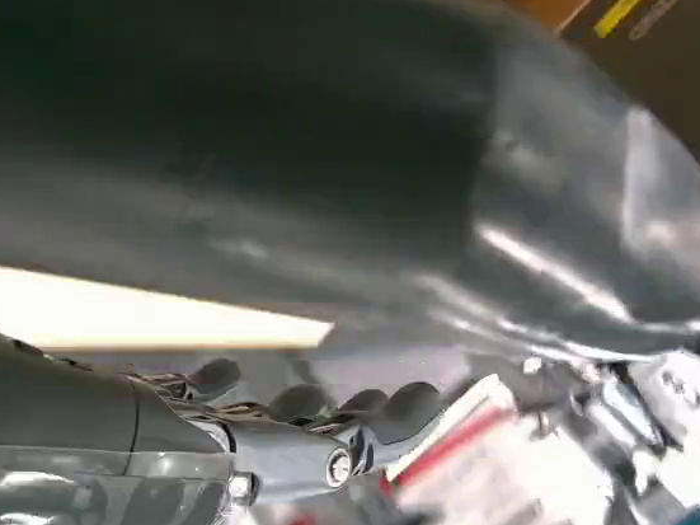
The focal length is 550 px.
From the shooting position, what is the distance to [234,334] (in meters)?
0.622

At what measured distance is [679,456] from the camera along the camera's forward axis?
1934 mm

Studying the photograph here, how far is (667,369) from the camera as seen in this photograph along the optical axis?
1.863m

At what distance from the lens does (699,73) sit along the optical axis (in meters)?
0.325

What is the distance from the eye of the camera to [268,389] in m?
1.529

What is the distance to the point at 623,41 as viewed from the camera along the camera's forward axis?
36.2cm

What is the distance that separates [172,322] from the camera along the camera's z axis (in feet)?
1.649
